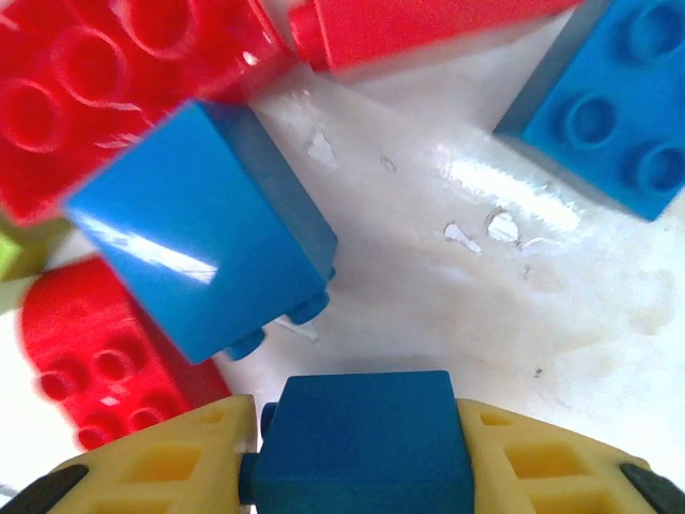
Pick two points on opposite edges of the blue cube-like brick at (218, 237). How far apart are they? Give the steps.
Actual size ≈ 3.8 cm
Edge pixels: (142, 141), (279, 315)
Apparent size = √((279 - 142)² + (315 - 141)²) = 221 px
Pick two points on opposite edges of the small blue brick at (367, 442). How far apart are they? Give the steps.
Actual size ≈ 3.7 cm
Edge pixels: (263, 442), (463, 442)
Apparent size = 463 - 263 = 200 px
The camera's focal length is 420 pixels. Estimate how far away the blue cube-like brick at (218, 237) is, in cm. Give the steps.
Distance from the camera = focal length × actual size / apparent size = 420 × 3.8 / 221 = 7.2 cm
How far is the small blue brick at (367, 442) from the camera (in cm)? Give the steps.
Distance from the camera = focal length × actual size / apparent size = 420 × 3.7 / 200 = 7.8 cm
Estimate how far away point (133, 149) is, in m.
0.070
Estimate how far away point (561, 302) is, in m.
0.106
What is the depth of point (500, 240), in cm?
10.2
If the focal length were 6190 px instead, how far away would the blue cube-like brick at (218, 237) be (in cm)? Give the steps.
Distance from the camera = focal length × actual size / apparent size = 6190 × 3.8 / 221 = 106.4 cm
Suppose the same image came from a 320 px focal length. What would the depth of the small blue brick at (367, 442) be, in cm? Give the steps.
Distance from the camera = focal length × actual size / apparent size = 320 × 3.7 / 200 = 5.9 cm
